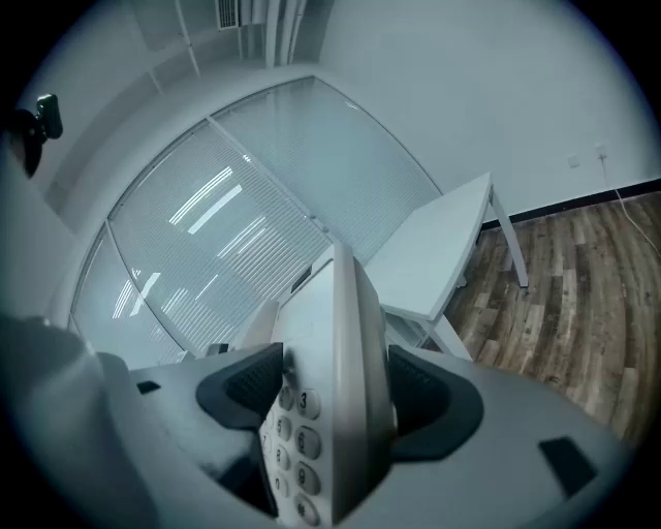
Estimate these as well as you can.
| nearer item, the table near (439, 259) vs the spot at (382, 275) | table near (439, 259) |
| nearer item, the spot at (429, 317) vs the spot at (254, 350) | spot at (254, 350) |
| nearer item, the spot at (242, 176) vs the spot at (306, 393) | spot at (306, 393) |
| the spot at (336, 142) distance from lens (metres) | 0.96 |
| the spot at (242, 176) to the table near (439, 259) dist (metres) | 1.07 |
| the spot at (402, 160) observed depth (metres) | 1.10 |
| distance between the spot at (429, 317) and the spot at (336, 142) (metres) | 1.21 |
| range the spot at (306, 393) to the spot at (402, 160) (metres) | 1.52 |
